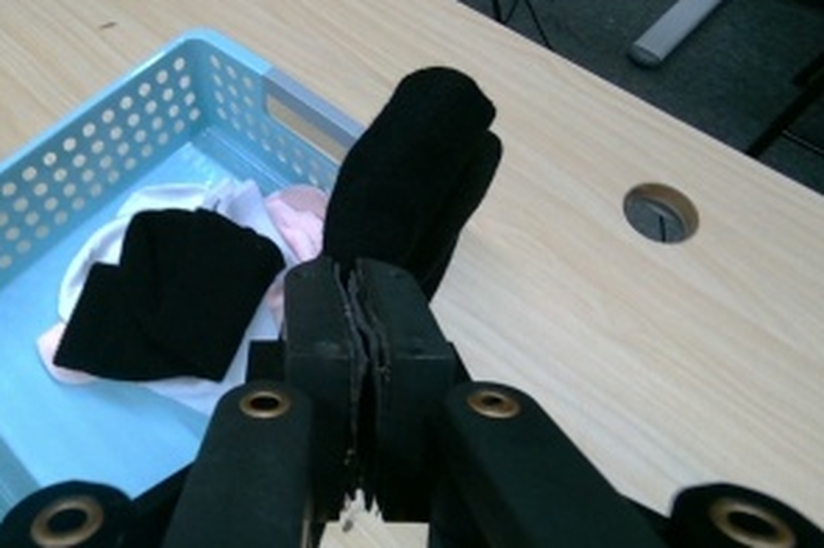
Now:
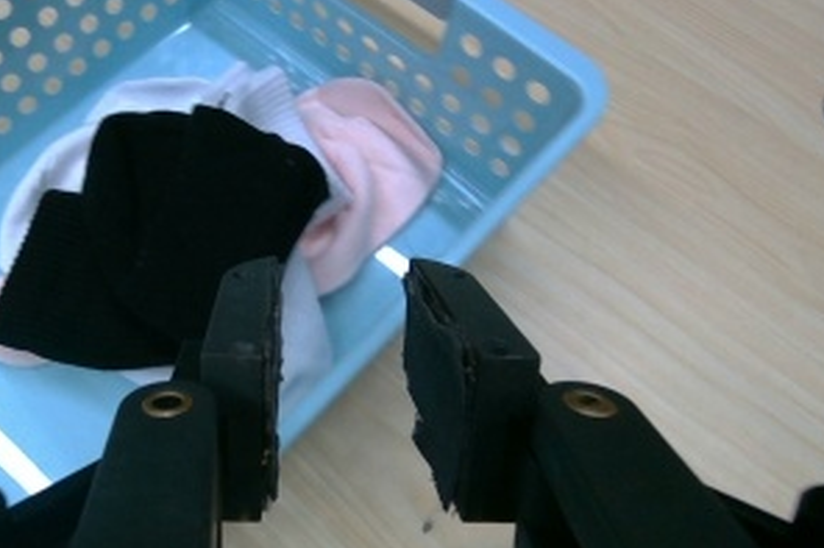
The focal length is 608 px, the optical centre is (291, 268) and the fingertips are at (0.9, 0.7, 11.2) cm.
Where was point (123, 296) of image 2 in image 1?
[152, 331]
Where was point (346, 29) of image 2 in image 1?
[298, 153]
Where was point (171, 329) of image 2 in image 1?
[186, 354]
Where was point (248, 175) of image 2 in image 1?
[233, 254]
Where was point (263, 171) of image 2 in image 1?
[242, 251]
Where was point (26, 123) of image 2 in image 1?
[76, 216]
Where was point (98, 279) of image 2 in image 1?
[133, 322]
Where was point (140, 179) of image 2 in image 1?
[159, 255]
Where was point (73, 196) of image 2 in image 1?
[113, 266]
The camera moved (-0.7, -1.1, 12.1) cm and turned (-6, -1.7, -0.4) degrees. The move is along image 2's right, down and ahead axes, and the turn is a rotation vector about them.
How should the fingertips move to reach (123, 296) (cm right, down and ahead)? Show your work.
Match in image 1: (152, 331)
Lens distortion: small
Without the rotation = (152, 331) rotated by (6, 1.7, 0.4) degrees = (171, 266)
Shift in x = 171 - 123 = 48 px
Pixels from centre = 171 - 291 = -120 px
Depth = (focal length × move right - pixels from centre × move ahead) / shift = (608 × (-0.7) - (-120) × 12.1) / 48 = (-425.6 - (-1452)) / 48 = 1026.4 / 48 = 21.4 cm
Right of the camera = (x - centre x) × depth / focal length = (123 - 291) × 21.4 / 608 = -5.9 cm
Down from the camera = (y - centre y) × depth / focal length = (296 - 268) × 21.4 / 608 = 1.0 cm
Offset = (right, down, depth) - fingertips = (-5.9, 1.0, 21.4) - (0.9, 0.7, 11.2) = (-6.8, 0.3, 10.2) cm
Between the fingers? no
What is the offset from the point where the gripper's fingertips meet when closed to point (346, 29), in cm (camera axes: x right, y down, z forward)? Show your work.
Match in image 1: (298, 153)
Lens distortion: small
Without the rotation = (298, 153) rotated by (6, 1.7, 0.4) degrees = (318, 85)
Shift in y = 85 - 29 = 56 px
Pixels from centre = 85 - 268 = -183 px
Depth = (focal length × move down - pixels from centre × move ahead) / shift = (608 × (-1.1) - (-183) × 12.1) / 56 = (-668.8 - (-2214.3)) / 56 = 1545.5 / 56 = 27.6 cm
Right of the camera = (x - centre x) × depth / focal length = (346 - 291) × 27.6 / 608 = 2.5 cm
Down from the camera = (y - centre y) × depth / focal length = (29 - 268) × 27.6 / 608 = -10.8 cm
Offset = (right, down, depth) - fingertips = (2.5, -10.8, 27.6) - (0.9, 0.7, 11.2) = (1.6, -11.5, 16.4) cm
Between the fingers? no
